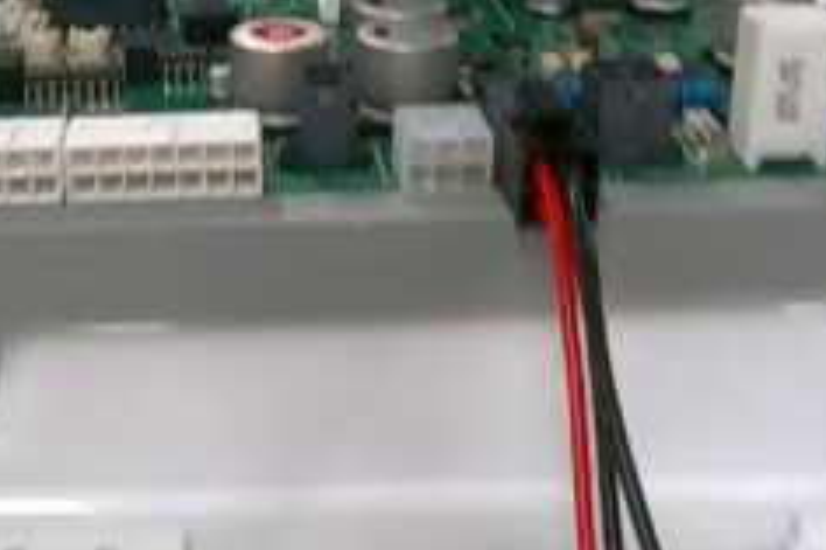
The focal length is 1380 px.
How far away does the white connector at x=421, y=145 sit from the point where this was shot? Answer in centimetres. Its depth is about 23.0 centimetres.
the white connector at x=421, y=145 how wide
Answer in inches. Somewhere near 0.7 inches.
